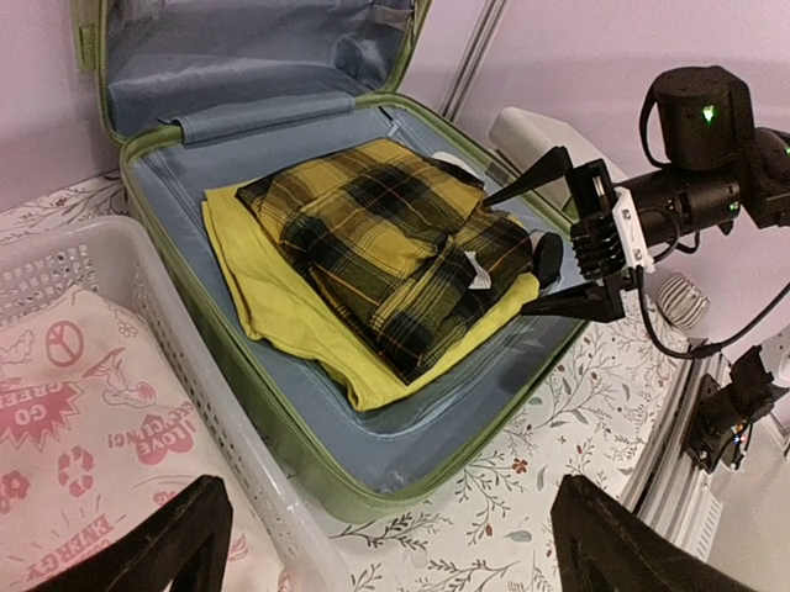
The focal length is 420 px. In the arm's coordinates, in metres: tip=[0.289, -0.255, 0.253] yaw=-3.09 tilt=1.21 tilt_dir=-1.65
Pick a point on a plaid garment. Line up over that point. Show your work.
Plaid garment: pixel (374, 221)
Spot straight below the gripper: (309, 555)
Gap right in the picture ~ 0.026 m
Gap up in the picture ~ 0.272 m
Picture right, in the arm's axes = (cos(yaw), sin(yaw)) = (cos(-3.09), sin(-3.09)) = (-0.999, -0.052)
Picture up, in the arm's axes = (-sin(yaw), cos(yaw)) = (0.052, -0.999)
Move = gap right * picture right + gap up * picture up = 0.026 * (-0.999, -0.052) + 0.272 * (0.052, -0.999) = (-0.012, -0.273) m
New position = tip + move = (0.289, -0.255) + (-0.012, -0.273) = (0.277, -0.528) m
Distance to move = sqrt((-0.012)**2 + (-0.273)**2) = 0.273 m
Already lined up (within 0.02 m)? 0.273 >= 0.02, so no
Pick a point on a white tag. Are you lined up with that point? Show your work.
White tag: pixel (482, 283)
Spot straight below the gripper: (309, 555)
Gap right in the picture ~ 0.128 m
Gap up in the picture ~ 0.230 m
Picture right, in the arm's axes = (cos(yaw), sin(yaw)) = (cos(-3.09), sin(-3.09)) = (-0.999, -0.052)
Picture up, in the arm's axes = (-sin(yaw), cos(yaw)) = (0.052, -0.999)
Move = gap right * picture right + gap up * picture up = 0.128 * (-0.999, -0.052) + 0.230 * (0.052, -0.999) = (-0.116, -0.236) m
New position = tip + move = (0.289, -0.255) + (-0.116, -0.236) = (0.173, -0.491) m
Distance to move = sqrt((-0.116)**2 + (-0.236)**2) = 0.263 m
Lined up (within 0.02 m)? 0.263 >= 0.02, so no
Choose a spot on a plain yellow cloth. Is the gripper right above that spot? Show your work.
Plain yellow cloth: pixel (280, 311)
Spot straight below the gripper: (309, 555)
Gap right in the picture ~ -0.037 m
Gap up in the picture ~ 0.158 m
Picture right, in the arm's axes = (cos(yaw), sin(yaw)) = (cos(-3.09), sin(-3.09)) = (-0.999, -0.052)
Picture up, in the arm's axes = (-sin(yaw), cos(yaw)) = (0.052, -0.999)
Move = gap right * picture right + gap up * picture up = -0.037 * (-0.999, -0.052) + 0.158 * (0.052, -0.999) = (0.045, -0.156) m
New position = tip + move = (0.289, -0.255) + (0.045, -0.156) = (0.334, -0.411) m
Distance to move = sqrt(0.045**2 + (-0.156)**2) = 0.162 m
Lined up (within 0.02 m)? 0.162 >= 0.02, so no
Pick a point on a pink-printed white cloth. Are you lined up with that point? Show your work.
Pink-printed white cloth: pixel (105, 437)
Spot straight below the gripper: (309, 555)
Gap right in the picture ~ -0.128 m
Gap up in the picture ~ 0.045 m
Picture right, in the arm's axes = (cos(yaw), sin(yaw)) = (cos(-3.09), sin(-3.09)) = (-0.999, -0.052)
Picture up, in the arm's axes = (-sin(yaw), cos(yaw)) = (0.052, -0.999)
Move = gap right * picture right + gap up * picture up = -0.128 * (-0.999, -0.052) + 0.045 * (0.052, -0.999) = (0.130, -0.038) m
New position = tip + move = (0.289, -0.255) + (0.130, -0.038) = (0.419, -0.293) m
Distance to move = sqrt(0.130**2 + (-0.038)**2) = 0.135 m
Lined up (within 0.02 m)? 0.135 >= 0.02, so no
